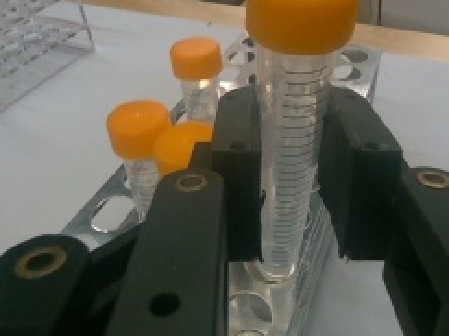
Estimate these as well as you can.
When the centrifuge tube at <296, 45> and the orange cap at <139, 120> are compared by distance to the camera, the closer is the centrifuge tube.
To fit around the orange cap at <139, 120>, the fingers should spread 18 mm.
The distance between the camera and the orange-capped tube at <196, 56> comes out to 162 mm.
